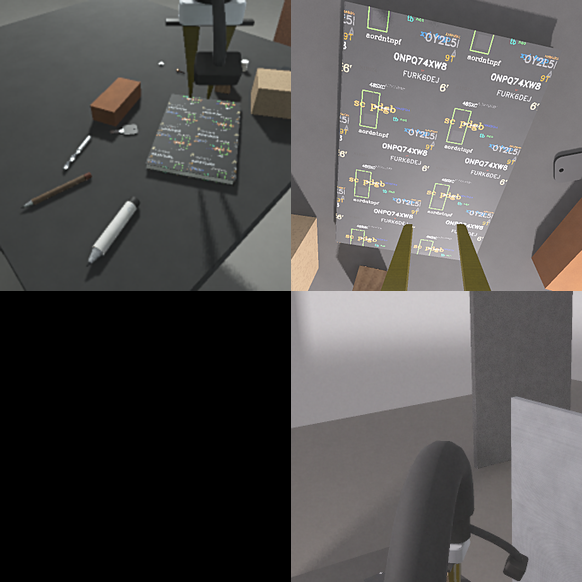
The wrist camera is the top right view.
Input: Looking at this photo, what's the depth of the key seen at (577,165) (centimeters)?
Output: 21.5 centimeters
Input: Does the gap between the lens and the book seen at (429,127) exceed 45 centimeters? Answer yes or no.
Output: no
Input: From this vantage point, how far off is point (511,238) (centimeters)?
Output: 25.5 centimeters
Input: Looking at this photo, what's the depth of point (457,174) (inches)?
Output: 8.0 inches
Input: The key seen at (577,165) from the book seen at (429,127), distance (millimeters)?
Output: 137 millimeters
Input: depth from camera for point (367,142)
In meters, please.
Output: 0.188 meters
